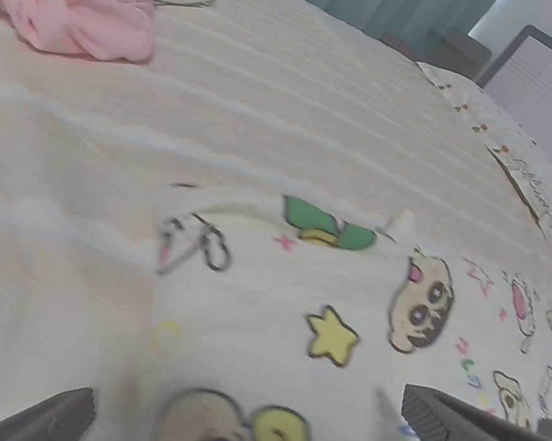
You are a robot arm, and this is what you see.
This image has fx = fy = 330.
> Could you tell me how far apart the point at 133,35 and the point at 77,132 really are?
11 cm
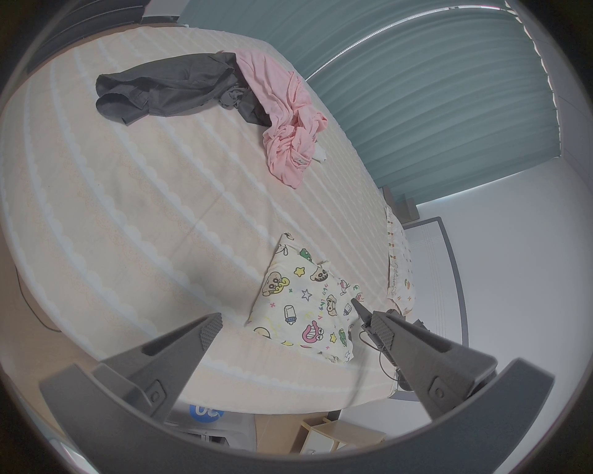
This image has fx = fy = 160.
> Could you tell me how far apart the point at 372,155 and the point at 316,147 really are?
115 cm
